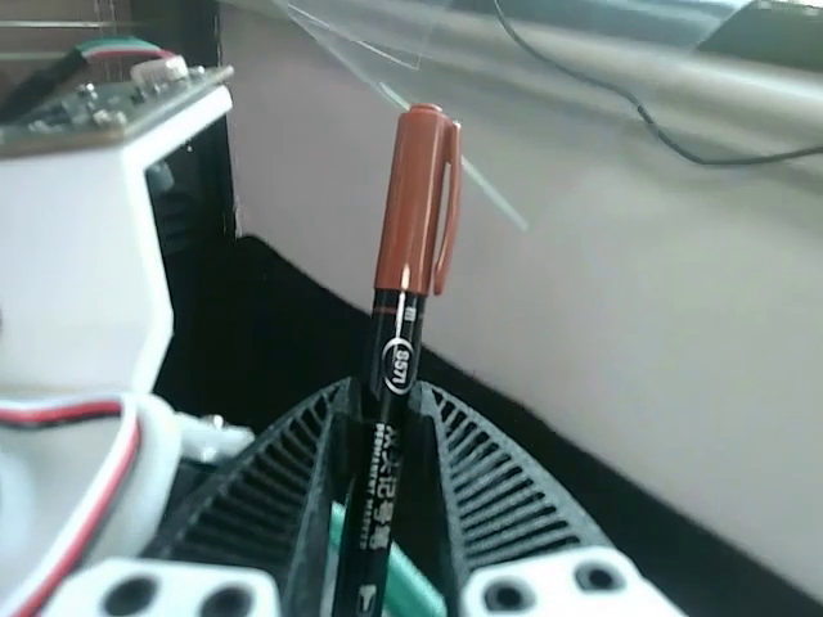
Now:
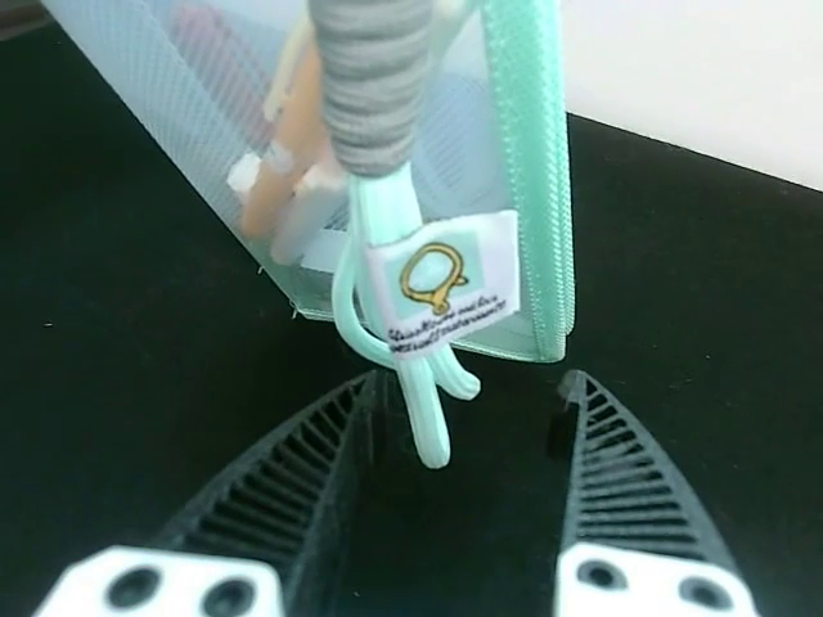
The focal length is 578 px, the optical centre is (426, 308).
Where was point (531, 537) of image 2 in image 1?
out of view
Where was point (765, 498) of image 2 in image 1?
out of view
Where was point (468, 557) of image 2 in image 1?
out of view
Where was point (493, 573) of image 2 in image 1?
out of view
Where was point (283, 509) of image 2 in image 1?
on the gripper
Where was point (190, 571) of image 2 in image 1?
on the gripper
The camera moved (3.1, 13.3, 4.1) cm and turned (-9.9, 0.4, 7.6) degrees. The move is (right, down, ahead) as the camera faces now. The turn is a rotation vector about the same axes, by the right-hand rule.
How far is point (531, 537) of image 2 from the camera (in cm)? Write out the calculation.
Same point in image 1: out of view, so can't triangulate
Depth by eye ≈ 20.5 cm
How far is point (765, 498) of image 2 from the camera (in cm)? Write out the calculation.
Same point in image 1: out of view, so can't triangulate
Depth by eye ≈ 21.6 cm
